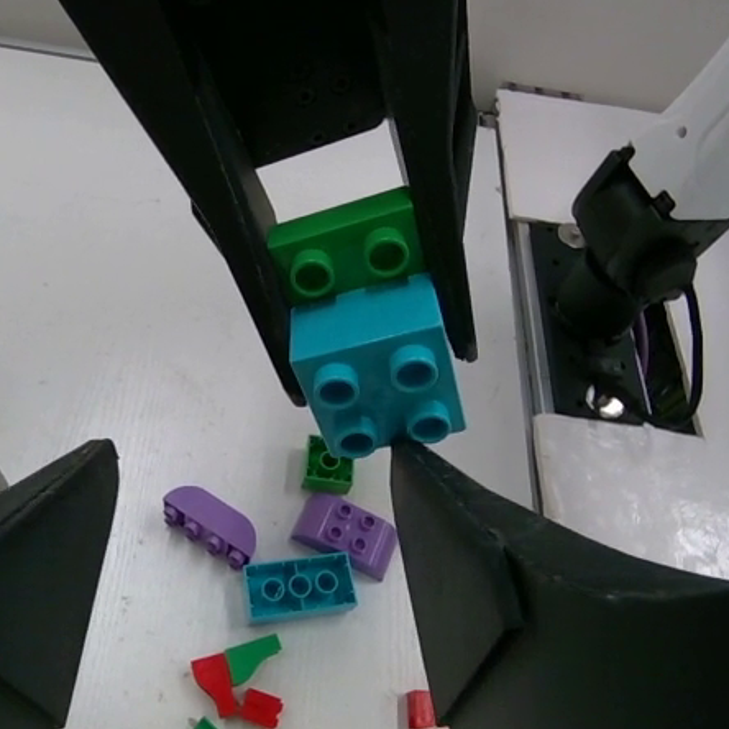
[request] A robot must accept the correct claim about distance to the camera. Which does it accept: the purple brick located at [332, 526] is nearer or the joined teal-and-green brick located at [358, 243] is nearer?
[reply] the joined teal-and-green brick is nearer
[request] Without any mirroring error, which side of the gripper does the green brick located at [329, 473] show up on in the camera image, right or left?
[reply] right
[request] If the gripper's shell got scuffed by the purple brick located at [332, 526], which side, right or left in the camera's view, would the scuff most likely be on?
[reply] right
